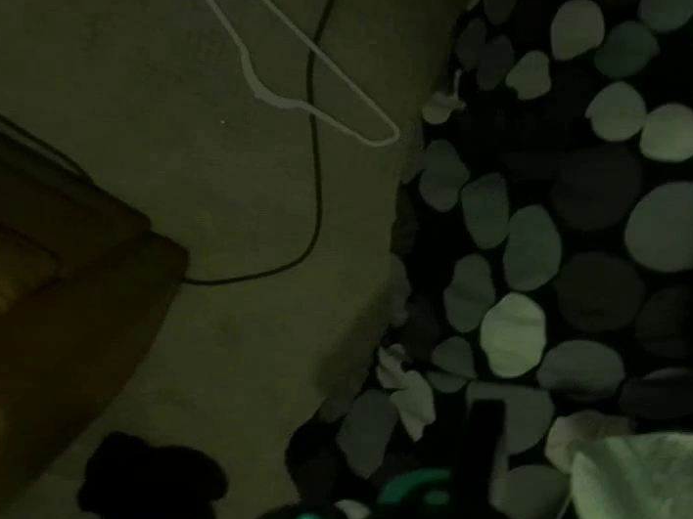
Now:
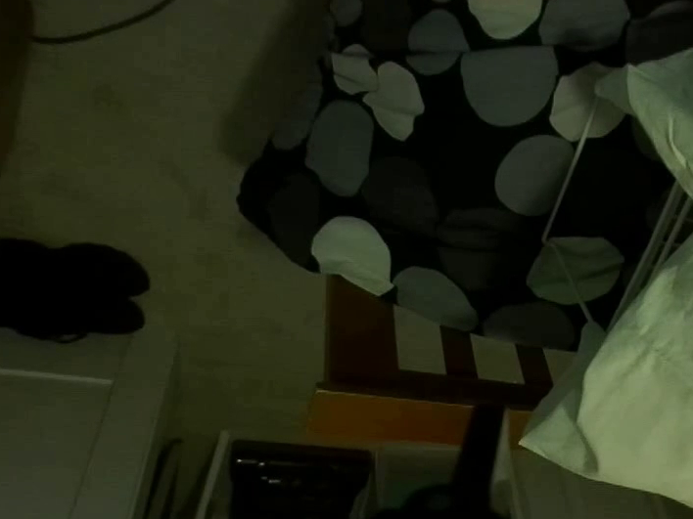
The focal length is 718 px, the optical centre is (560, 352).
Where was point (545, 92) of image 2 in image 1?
[541, 429]
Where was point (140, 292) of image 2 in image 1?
[218, 497]
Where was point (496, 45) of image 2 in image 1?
[499, 381]
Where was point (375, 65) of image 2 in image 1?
[405, 370]
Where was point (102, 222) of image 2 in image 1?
[200, 431]
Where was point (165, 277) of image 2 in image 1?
[242, 486]
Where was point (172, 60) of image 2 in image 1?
[289, 307]
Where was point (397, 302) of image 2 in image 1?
out of view
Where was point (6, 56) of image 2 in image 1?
[149, 296]
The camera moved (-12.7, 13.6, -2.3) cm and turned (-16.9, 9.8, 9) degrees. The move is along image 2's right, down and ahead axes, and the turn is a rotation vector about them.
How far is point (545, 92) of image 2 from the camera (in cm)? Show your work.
Match in image 1: (541, 429)
Lens distortion: small
Corrected for the turn = (541, 429) rotated by (16.9, -9.8, -9) degrees = (411, 227)
Parallax in y = 227 − 92 = 135 px
Pixels from centre = 227 − 352 = -125 px
Depth = (focal length × move down − pixels from centre × move ahead) / parallax = (718 × 13.6 − (-125) × (-2.3)) / 135 = (9764.8 − 287.5) / 135 = 9477.3 / 135 = 70.2 cm
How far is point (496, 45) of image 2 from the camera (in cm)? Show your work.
Match in image 1: (499, 381)
Lens distortion: small
Corrected for the turn = (499, 381) rotated by (16.9, -9.8, -9) degrees = (356, 183)
Parallax in x = 356 − 496 = -140 px
Pixels from centre = 356 − 560 = -204 px
Depth = (focal length × move right − pixels from centre × move ahead) / parallax = (718 × (-12.7) − (-204) × (-2.3)) / (-140) = (-9118.6 − 469.2) / (-140) = -9587.8 / (-140) = 68.5 cm
